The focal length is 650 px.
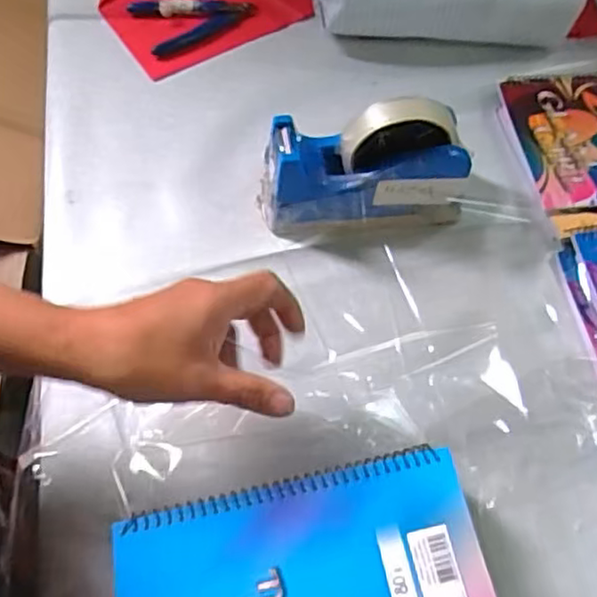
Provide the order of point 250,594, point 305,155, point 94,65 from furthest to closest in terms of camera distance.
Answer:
point 94,65, point 305,155, point 250,594

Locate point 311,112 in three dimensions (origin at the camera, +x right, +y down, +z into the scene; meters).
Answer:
(0.013, -0.175, 0.599)

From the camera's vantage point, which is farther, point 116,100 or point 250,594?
point 116,100

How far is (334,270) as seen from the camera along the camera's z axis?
51.9 cm

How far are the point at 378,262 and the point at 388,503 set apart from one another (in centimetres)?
20.1

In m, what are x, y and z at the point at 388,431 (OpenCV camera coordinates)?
(0.064, 0.093, 0.466)

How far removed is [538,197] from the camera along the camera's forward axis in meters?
0.54

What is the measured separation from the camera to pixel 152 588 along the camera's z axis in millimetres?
363

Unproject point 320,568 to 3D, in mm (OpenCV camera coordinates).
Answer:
(13, 146, 370)

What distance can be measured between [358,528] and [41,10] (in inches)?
28.72

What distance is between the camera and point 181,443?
1.489 ft

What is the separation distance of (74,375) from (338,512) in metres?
0.17

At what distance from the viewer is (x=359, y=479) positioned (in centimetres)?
39.1

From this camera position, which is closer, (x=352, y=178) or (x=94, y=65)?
(x=352, y=178)

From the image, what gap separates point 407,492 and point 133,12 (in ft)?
1.68

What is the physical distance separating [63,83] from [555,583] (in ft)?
1.81

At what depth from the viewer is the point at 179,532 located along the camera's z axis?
1.229 feet

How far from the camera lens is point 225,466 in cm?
45.3

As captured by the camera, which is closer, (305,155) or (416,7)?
(305,155)

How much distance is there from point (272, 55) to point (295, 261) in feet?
0.77

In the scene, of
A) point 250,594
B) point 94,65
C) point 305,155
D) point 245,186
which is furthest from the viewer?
point 94,65

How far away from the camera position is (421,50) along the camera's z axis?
0.63 meters

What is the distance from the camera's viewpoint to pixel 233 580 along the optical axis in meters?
0.36
